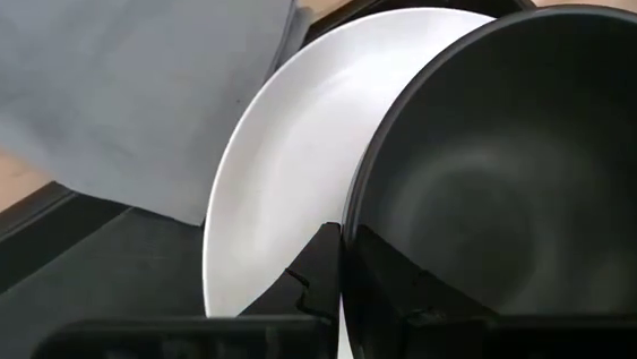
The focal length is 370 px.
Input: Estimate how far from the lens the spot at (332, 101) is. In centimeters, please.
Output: about 18.6 centimeters
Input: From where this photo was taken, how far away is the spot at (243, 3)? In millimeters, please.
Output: about 178 millimeters
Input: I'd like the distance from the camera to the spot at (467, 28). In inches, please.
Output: about 8.3 inches
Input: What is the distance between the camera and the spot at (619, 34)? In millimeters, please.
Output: about 114 millimeters
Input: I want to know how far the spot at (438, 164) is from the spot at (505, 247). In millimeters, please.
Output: about 45 millimeters
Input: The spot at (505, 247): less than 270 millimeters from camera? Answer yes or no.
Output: yes
